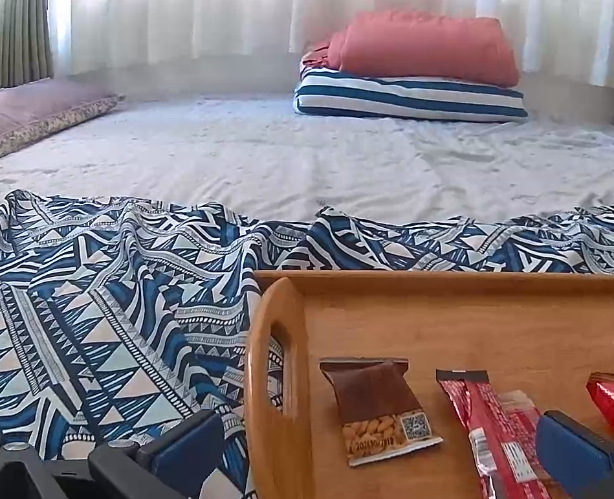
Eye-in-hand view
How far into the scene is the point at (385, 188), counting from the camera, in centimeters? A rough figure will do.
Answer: 69 centimeters
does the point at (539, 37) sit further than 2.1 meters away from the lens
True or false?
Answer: false
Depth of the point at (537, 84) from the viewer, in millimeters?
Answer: 1530 millimeters
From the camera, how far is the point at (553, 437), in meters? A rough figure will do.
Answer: 0.11 meters
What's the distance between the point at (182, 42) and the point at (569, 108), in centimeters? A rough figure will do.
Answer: 141 centimeters
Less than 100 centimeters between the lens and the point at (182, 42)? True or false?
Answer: false
